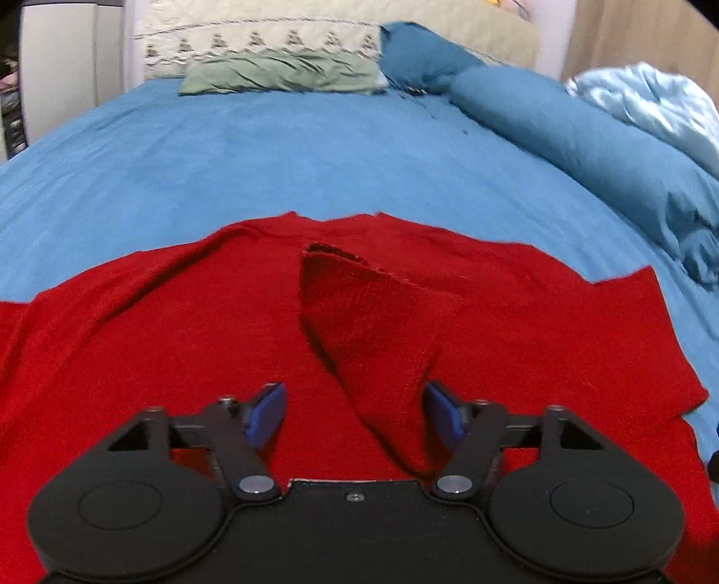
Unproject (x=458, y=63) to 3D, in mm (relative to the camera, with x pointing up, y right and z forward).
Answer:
(963, 370, 979)

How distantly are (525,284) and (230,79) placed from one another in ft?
3.22

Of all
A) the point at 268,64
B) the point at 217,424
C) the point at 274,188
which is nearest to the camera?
the point at 217,424

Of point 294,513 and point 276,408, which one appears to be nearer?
point 294,513

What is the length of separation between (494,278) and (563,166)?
48.2 centimetres

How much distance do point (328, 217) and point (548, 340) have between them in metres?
0.19

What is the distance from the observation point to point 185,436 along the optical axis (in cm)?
8.4

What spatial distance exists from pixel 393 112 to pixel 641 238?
583mm

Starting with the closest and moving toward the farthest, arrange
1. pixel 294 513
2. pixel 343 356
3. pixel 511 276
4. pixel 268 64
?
pixel 294 513
pixel 343 356
pixel 511 276
pixel 268 64

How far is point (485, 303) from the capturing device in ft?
0.66

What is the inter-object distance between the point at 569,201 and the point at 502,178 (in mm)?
113

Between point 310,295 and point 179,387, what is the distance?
0.07m

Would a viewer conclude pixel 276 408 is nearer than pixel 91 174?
Yes

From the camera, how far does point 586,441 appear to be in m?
0.07

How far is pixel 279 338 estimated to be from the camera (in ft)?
0.52

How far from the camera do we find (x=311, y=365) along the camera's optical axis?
0.15 metres

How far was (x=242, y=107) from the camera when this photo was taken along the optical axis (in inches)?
22.75

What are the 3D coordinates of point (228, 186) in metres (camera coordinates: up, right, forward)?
(0.120, -0.127, 0.282)

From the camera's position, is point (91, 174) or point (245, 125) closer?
point (91, 174)

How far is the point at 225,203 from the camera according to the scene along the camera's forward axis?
257 millimetres

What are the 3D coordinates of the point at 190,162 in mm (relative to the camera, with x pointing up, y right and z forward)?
(176, -201, 324)

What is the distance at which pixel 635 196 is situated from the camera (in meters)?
0.37

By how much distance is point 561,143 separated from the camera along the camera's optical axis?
498mm
